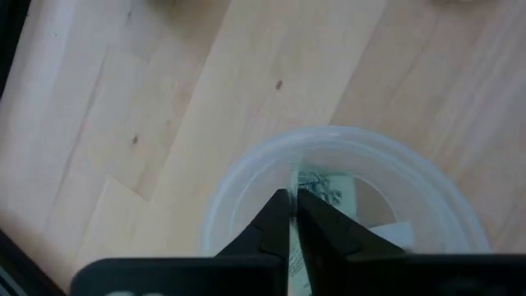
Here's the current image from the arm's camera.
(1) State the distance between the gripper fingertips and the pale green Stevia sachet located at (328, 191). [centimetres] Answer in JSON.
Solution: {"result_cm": 4.6}
